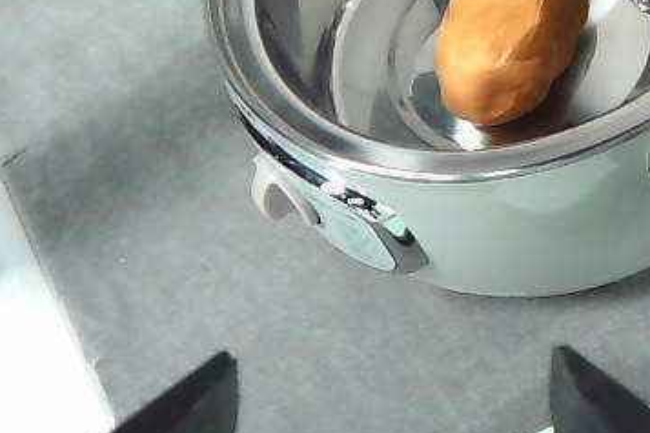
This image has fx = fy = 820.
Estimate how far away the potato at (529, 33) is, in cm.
36.4
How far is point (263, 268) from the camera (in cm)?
43.7
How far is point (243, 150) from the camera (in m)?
0.476
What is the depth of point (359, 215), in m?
0.312
